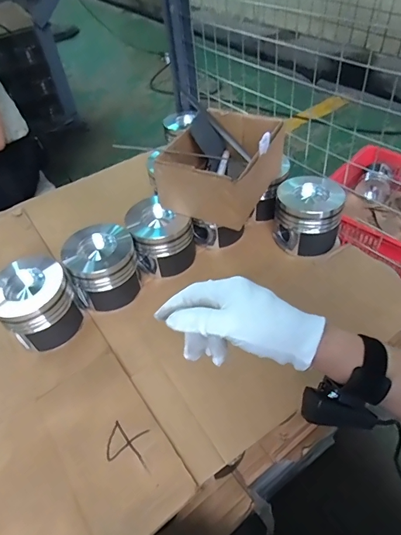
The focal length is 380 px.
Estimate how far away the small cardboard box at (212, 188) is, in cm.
63.9
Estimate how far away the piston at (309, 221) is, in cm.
67.8
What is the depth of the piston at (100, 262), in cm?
62.8
